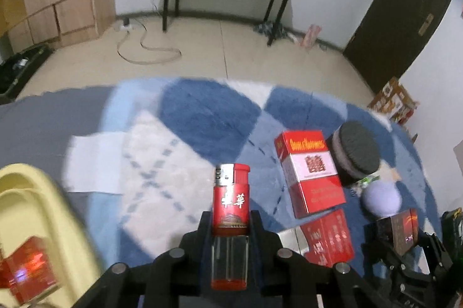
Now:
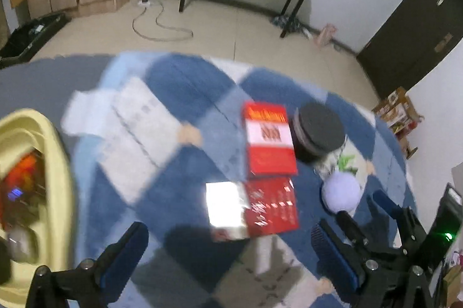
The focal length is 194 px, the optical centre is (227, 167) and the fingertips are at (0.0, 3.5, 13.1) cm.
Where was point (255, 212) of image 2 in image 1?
[316, 253]
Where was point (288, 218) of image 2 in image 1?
[344, 249]
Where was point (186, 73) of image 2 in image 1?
[204, 101]
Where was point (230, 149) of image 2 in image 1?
[274, 188]
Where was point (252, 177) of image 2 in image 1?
[305, 216]
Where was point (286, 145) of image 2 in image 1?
[331, 174]
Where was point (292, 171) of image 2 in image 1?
[341, 201]
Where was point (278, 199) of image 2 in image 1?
[334, 234]
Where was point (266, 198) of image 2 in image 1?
[323, 237]
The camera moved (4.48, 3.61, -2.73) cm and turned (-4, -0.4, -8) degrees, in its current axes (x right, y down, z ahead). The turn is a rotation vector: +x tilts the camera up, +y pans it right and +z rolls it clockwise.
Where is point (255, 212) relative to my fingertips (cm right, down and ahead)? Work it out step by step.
In image 1: (316, 253)
Lens distortion: too large to triangulate
Estimated depth: about 18.5 cm
Right of the camera = (x - centre x) * depth / focal length = (255 - 227) * 18.5 / 194 = 2.7 cm
Down from the camera = (y - centre y) * depth / focal length = (212 - 167) * 18.5 / 194 = 4.3 cm
Offset = (right, down, depth) - fingertips = (2.7, 4.3, 18.5) - (0.0, 3.5, 13.1) = (2.7, 0.8, 5.4) cm
Would the fingertips close on that exact spot? no
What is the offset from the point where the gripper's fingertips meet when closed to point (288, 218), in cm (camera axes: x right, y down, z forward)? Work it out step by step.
In image 1: (344, 249)
Lens distortion: too large to triangulate
Estimated depth: about 19.1 cm
Right of the camera: about 6.3 cm
Down from the camera: about 5.3 cm
Offset = (right, down, depth) - fingertips = (6.3, 5.3, 19.1) - (0.0, 3.5, 13.1) = (6.3, 1.8, 6.0) cm
Would the fingertips close on that exact spot? no
